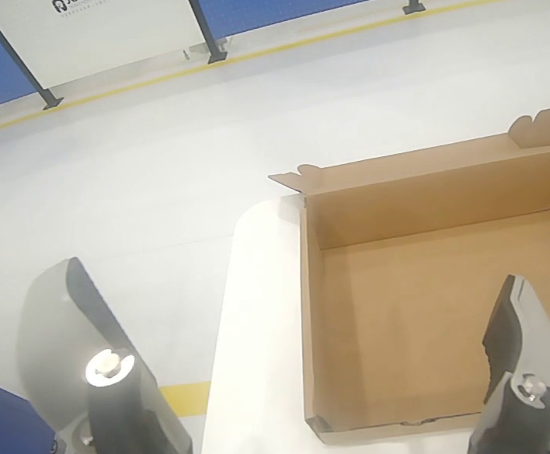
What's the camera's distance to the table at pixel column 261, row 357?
Estimated at 35.4 cm.

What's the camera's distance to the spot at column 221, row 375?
Estimated at 35.4 cm.

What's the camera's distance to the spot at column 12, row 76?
Estimated at 321.6 cm.

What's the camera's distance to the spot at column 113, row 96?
Estimated at 314.4 cm.

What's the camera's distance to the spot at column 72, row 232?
Estimated at 199.2 cm.

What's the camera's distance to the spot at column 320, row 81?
Estimated at 235.1 cm.

